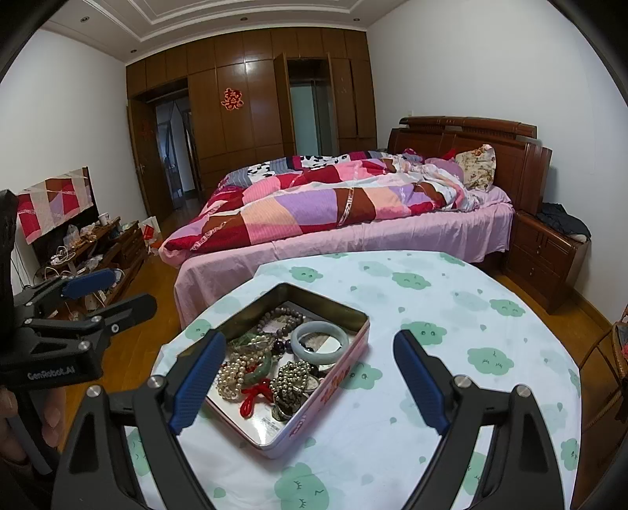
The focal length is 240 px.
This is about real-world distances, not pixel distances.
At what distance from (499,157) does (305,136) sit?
3171 millimetres

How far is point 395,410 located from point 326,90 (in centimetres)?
370.4

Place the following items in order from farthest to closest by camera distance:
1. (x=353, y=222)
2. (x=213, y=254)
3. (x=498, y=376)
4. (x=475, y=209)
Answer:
(x=475, y=209) > (x=353, y=222) > (x=213, y=254) > (x=498, y=376)

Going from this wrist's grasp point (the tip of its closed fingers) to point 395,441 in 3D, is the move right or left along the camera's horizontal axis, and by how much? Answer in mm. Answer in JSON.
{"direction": "right", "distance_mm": 85}

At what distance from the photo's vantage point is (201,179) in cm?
296.4

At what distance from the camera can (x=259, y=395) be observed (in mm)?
239

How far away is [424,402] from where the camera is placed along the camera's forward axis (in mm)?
68

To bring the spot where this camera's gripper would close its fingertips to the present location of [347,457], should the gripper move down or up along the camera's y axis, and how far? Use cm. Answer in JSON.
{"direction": "down", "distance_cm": 14.1}

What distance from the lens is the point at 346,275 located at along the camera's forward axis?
427mm

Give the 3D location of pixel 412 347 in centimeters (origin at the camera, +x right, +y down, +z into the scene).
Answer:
(4.3, 3.2, 8.7)

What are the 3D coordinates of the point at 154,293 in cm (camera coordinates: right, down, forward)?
(-116.2, 19.5, 157.7)

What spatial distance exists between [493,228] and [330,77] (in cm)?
279.9

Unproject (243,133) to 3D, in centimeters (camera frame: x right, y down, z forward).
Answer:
(-83.7, -179.5, 278.6)

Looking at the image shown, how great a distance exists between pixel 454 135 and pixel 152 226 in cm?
342.7

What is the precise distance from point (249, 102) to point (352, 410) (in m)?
3.423

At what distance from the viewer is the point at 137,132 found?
7.524 ft

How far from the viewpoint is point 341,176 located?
1.234m

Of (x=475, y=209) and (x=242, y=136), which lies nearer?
(x=475, y=209)

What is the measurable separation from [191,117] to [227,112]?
19.36 inches

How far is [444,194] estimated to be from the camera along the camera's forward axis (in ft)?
3.641

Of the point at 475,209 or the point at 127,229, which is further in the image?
the point at 127,229

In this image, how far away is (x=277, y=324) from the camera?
1.116ft

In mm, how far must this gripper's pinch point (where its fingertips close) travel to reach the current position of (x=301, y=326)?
179

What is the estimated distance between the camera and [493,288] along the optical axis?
33.1 cm

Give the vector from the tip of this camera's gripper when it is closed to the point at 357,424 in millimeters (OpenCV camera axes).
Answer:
(51, 122, 72)

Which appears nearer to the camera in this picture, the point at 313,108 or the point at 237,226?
the point at 237,226

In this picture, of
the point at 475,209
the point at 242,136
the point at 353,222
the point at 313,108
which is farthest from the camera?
the point at 313,108
